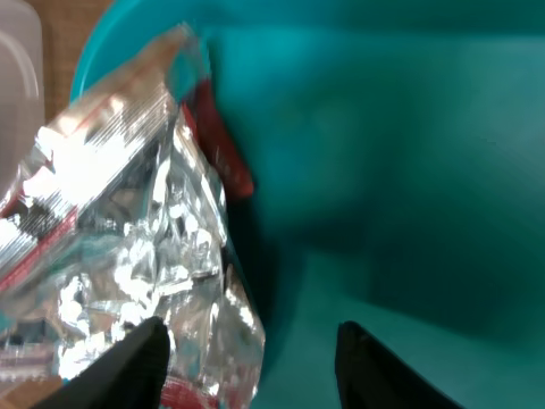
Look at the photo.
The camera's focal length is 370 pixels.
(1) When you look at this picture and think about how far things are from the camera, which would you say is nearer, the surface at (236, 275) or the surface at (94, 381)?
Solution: the surface at (94, 381)
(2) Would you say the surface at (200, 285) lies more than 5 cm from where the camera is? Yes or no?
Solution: yes
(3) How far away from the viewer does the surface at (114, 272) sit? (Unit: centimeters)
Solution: 10.5 cm
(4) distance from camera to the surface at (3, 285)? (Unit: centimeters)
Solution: 9.9 cm
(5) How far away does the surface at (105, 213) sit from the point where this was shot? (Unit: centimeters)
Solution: 9.5 cm
